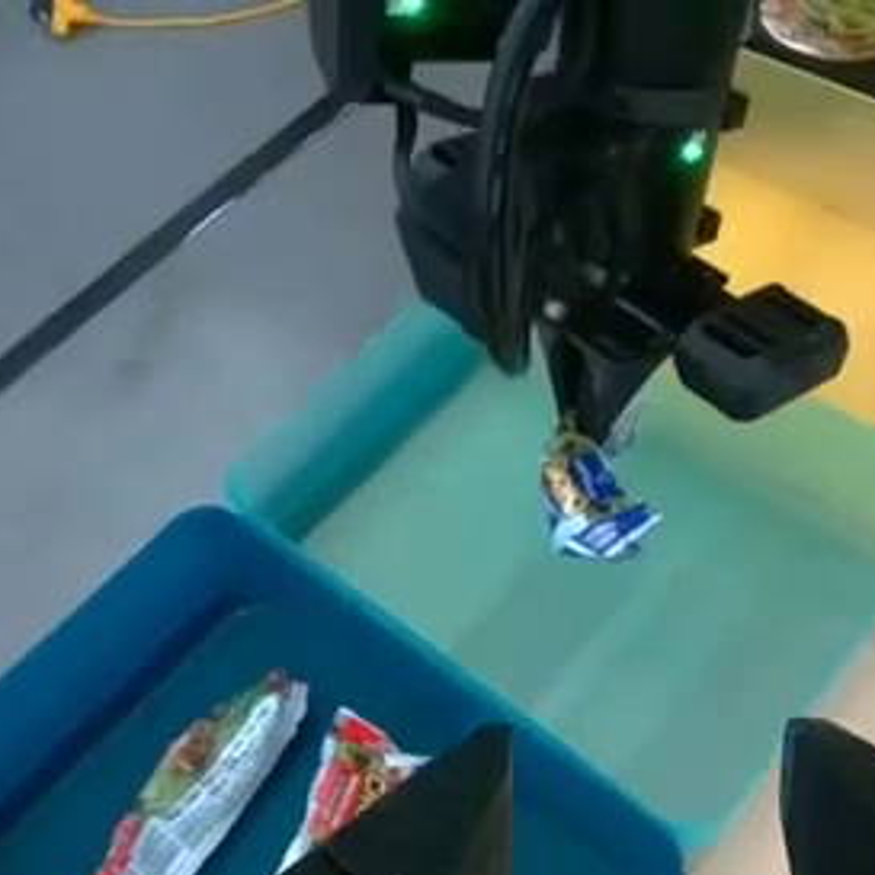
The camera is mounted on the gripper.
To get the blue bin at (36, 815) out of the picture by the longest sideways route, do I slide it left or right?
Right.
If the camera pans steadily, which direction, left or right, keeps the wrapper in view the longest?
Right.
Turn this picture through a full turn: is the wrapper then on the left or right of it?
Right.
